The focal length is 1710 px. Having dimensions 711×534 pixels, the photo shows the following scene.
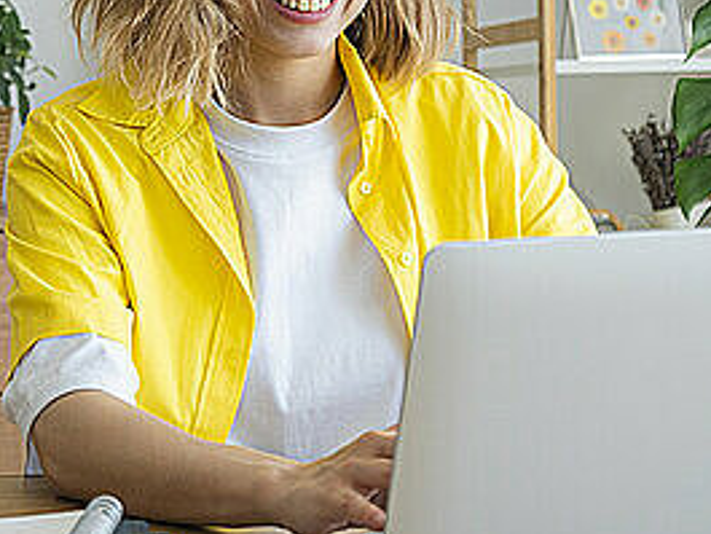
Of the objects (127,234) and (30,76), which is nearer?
(127,234)

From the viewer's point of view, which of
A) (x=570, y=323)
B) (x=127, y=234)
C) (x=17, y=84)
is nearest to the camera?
(x=570, y=323)

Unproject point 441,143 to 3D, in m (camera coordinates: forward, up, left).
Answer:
(1.70, 0.12, -0.09)

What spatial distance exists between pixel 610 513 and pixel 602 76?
237 cm

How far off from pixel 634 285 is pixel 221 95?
0.78 m

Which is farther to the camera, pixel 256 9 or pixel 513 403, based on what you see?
pixel 256 9

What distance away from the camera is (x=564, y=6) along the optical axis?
2974mm

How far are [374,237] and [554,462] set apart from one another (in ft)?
2.20

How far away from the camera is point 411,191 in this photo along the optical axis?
1.65 metres

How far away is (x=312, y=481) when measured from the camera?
47.7 inches

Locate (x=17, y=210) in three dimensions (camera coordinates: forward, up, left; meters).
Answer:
(1.55, 0.05, 0.31)

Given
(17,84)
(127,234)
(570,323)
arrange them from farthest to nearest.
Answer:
(17,84), (127,234), (570,323)

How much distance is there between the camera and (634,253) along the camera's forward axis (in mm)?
960

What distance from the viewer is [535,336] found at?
0.95 meters

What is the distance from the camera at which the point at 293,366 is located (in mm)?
1596

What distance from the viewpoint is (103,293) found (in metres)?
1.49

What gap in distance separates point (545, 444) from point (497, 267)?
0.36 ft

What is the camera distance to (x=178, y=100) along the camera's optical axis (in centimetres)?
159

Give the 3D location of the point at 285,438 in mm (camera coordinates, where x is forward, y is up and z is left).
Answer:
(1590, -158, 64)

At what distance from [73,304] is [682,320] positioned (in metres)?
0.64

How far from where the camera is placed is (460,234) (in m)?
1.68

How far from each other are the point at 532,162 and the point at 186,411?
448 millimetres

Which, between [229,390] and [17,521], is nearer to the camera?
[17,521]
